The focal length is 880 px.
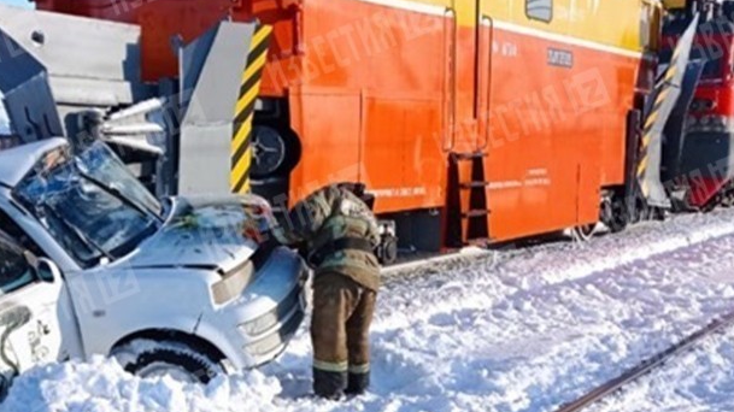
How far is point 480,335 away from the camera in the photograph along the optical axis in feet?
23.9

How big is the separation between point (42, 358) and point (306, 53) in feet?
11.9

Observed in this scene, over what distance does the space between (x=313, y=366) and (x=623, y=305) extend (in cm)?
402

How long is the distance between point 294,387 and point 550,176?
22.2 ft

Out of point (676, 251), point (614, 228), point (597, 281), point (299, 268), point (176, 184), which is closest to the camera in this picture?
point (299, 268)

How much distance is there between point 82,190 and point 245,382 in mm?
1629

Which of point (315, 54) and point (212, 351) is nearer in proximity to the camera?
point (212, 351)

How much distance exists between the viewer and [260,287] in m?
5.46

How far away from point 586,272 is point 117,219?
656 cm

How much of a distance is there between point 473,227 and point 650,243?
14.3 ft

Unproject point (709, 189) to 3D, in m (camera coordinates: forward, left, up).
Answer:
(18.05, -6.70, 0.35)

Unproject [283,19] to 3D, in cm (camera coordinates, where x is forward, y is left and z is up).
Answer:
(738, 71, 159)

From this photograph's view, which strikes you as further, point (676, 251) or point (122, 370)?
point (676, 251)

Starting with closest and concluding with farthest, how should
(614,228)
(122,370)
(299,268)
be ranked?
(122,370) → (299,268) → (614,228)

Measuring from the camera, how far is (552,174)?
11.9 meters

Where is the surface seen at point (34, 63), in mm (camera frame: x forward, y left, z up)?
(6397, 2511, 1077)

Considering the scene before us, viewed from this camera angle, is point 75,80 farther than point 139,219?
Yes

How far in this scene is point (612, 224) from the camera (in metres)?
15.1

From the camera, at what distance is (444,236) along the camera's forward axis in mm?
9785

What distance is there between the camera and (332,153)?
7.87 metres

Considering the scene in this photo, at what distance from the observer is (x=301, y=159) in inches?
298

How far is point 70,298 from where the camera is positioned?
5.05m

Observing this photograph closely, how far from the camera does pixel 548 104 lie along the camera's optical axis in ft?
38.4
